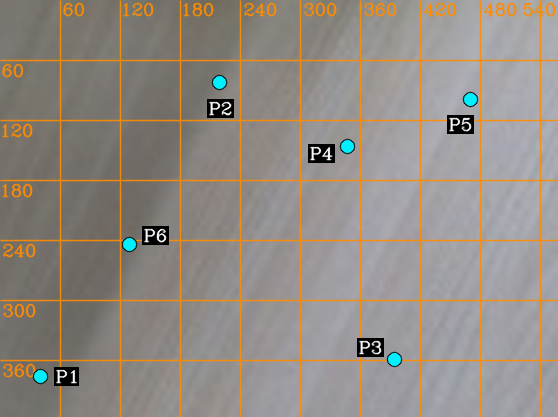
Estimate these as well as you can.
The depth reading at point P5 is 0.275 meters.
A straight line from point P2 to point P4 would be 0.041 meters long.
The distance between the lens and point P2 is 0.268 meters.
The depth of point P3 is 0.264 meters.
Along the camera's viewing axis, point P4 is 0.270 meters out.
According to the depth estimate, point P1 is 0.253 meters from the camera.
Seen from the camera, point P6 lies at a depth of 0.261 meters.
